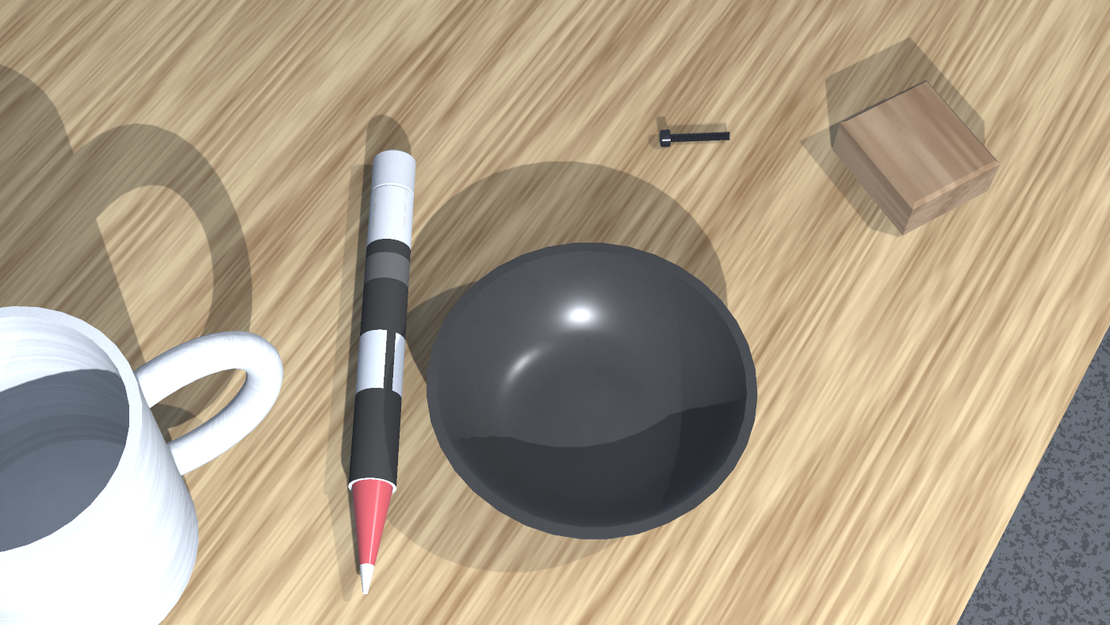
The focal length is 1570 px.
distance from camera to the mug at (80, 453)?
Roughly 45.2 centimetres.
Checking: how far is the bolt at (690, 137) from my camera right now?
That's 51.1 centimetres.
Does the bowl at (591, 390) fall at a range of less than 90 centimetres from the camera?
yep
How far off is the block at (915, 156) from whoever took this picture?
That's 49.2 centimetres.
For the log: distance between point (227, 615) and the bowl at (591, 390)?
It comes to 12.2 centimetres.
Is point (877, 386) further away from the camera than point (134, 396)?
yep
